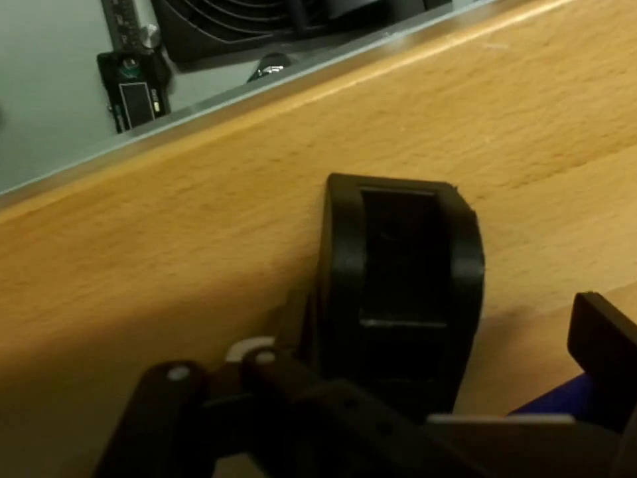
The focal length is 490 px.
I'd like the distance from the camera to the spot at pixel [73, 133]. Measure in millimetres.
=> 306 mm
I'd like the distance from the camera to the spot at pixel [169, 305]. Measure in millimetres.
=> 183 mm
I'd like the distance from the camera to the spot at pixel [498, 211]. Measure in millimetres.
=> 172 mm
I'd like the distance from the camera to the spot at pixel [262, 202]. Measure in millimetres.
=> 167 mm
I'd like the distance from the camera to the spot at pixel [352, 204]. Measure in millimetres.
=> 150 mm
